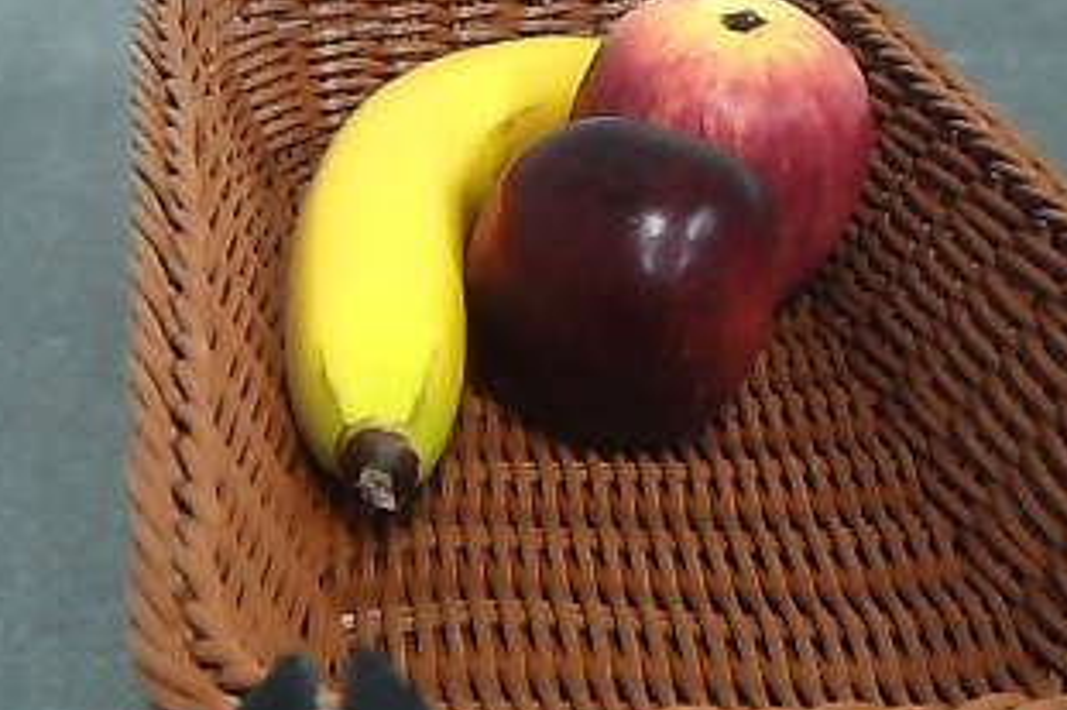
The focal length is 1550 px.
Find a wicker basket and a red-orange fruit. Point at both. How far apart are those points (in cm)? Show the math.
Wicker basket: pixel (238, 526), depth ≈ 24.0 cm
Red-orange fruit: pixel (732, 90), depth ≈ 33.7 cm
Difference in the image plane ≈ 13.0 cm
Depth difference = 33.7 - 24.0 = 9.7 cm
Straight-line distance = √(difference in the image plane² + depth difference²) = √(13.0² + 9.7²) = 16.2 cm
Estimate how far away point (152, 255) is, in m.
0.282
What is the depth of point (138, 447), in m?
0.237
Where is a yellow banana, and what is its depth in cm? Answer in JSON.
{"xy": [392, 238], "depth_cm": 32.1}
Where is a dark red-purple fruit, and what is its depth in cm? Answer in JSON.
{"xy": [622, 279], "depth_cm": 29.8}
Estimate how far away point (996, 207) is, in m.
0.331
